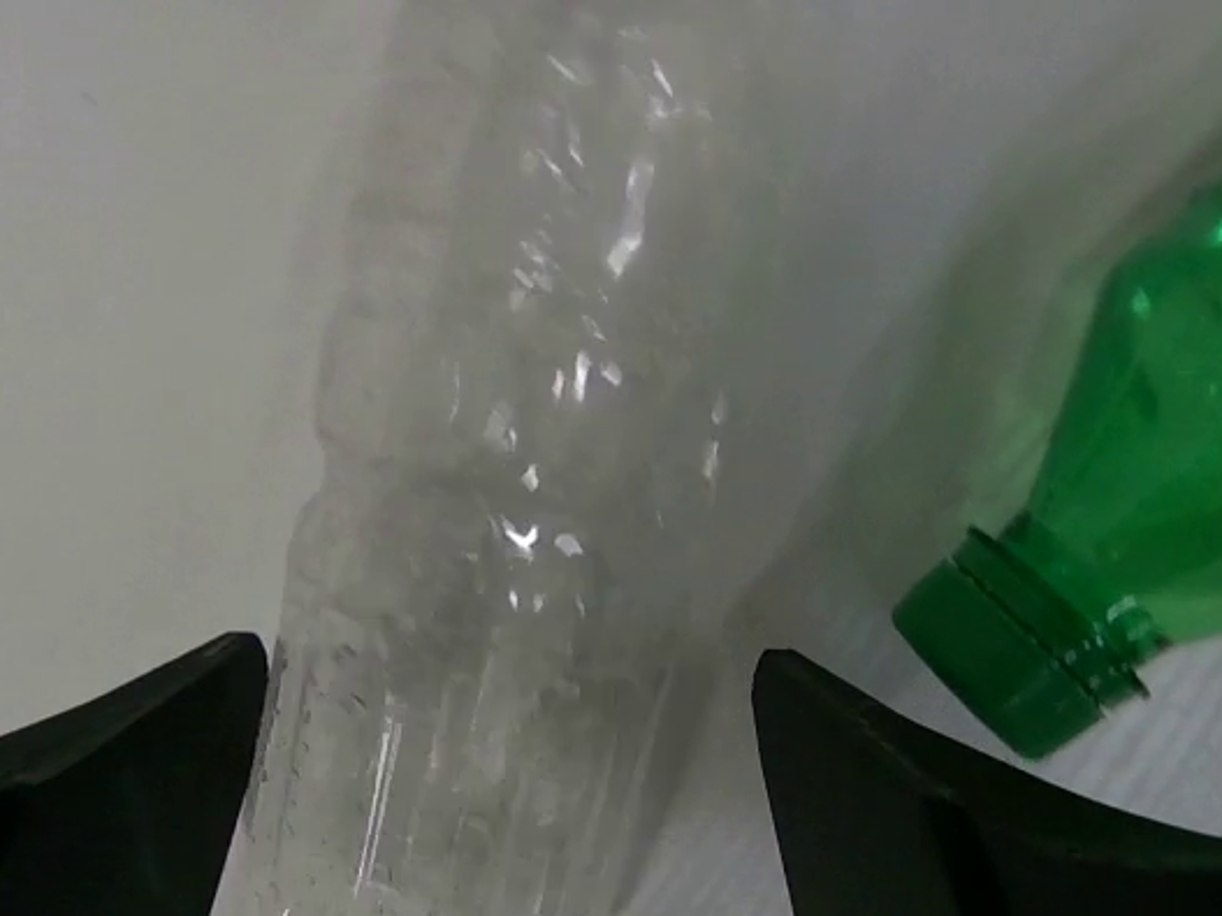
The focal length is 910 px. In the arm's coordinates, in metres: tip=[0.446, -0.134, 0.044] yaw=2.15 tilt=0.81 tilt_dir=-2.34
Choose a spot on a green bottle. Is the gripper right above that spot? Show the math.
Green bottle: pixel (1142, 546)
Spot straight below the gripper: (541, 640)
Offset right in the picture ≈ 0.089 m
Offset up in the picture ≈ 0.022 m
Picture right, in the arm's axes = (cos(yaw), sin(yaw)) = (cos(2.15), sin(2.15)) = (-0.547, 0.837)
Picture up, in the arm's axes = (-sin(yaw), cos(yaw)) = (-0.837, -0.547)
Move = offset right · picture right + offset up · picture up = 0.089 · (-0.547, 0.837) + 0.022 · (-0.837, -0.547) = (-0.067, 0.062) m
Goal = tip + move = (0.446, -0.134) + (-0.067, 0.062) = (0.379, -0.072) m
Length of the move = √((-0.067)² + 0.062²) = 0.091 m
Lined up (within 0.02 m)? 0.091 ≥ 0.02, so no
